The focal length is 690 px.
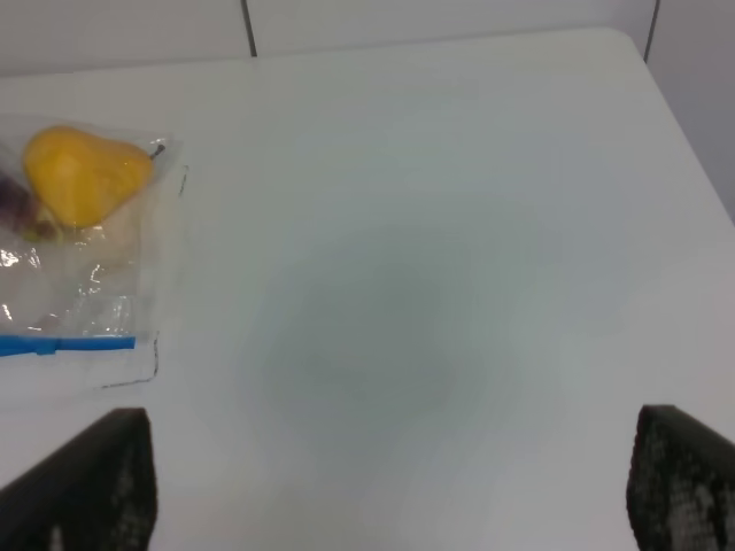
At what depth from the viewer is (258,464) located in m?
0.408

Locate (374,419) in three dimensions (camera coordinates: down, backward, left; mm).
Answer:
(85, -422, -6)

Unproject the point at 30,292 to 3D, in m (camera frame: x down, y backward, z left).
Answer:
(0.009, -0.510, 0.244)

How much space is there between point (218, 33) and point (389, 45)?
0.171 meters

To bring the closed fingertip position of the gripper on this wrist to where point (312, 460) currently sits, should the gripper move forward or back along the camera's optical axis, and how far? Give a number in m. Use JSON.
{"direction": "forward", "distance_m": 0.287}

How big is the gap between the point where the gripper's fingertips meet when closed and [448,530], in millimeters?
278

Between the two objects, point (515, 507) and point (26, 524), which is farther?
point (515, 507)

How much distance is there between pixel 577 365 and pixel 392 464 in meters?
0.133

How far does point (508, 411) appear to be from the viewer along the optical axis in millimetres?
418

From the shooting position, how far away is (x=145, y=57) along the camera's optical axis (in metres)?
0.709

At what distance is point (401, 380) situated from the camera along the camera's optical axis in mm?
438

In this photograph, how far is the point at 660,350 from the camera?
17.29 inches

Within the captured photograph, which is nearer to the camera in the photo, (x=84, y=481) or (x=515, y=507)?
(x=84, y=481)

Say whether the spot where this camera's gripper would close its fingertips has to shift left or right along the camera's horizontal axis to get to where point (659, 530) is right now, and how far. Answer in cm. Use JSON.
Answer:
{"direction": "right", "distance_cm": 4.5}

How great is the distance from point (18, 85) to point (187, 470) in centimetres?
48.6

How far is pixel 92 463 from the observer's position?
104 mm

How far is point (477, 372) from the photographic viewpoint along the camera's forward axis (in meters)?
0.438

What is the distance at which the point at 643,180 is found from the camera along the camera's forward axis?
544mm

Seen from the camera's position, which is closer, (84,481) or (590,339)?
(84,481)

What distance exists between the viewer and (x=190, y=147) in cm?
61.4

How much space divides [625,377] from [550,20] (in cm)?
41.6

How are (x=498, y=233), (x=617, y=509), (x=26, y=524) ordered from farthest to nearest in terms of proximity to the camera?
(x=498, y=233) > (x=617, y=509) > (x=26, y=524)

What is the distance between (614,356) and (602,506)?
101 millimetres

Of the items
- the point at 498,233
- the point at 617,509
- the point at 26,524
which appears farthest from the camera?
the point at 498,233

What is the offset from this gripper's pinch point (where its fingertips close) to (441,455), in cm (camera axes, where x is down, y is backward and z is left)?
(7.1, -28.3, -4.0)

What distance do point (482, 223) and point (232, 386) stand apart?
0.222 meters

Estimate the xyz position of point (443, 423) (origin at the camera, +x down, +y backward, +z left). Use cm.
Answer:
(8.6, -41.6, -4.7)
